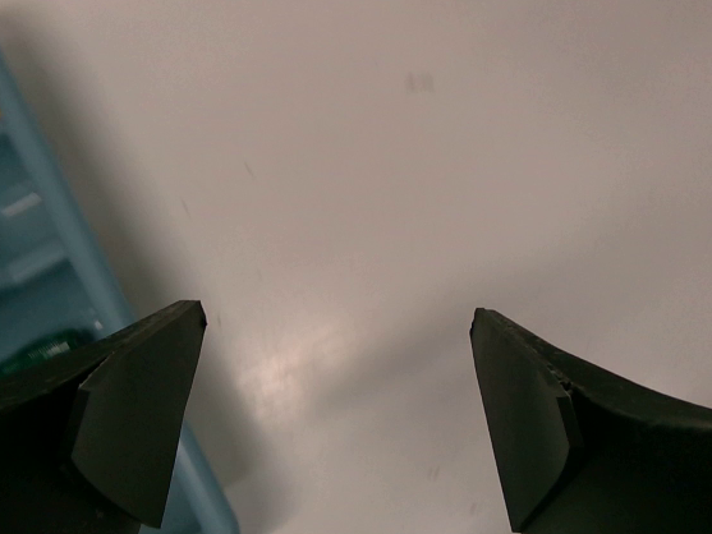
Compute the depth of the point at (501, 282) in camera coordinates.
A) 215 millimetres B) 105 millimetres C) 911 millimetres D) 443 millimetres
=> D)
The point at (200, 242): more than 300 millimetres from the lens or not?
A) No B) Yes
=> B)
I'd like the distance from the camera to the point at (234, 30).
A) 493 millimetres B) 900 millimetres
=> A)
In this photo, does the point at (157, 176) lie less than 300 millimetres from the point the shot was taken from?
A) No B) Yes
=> A)
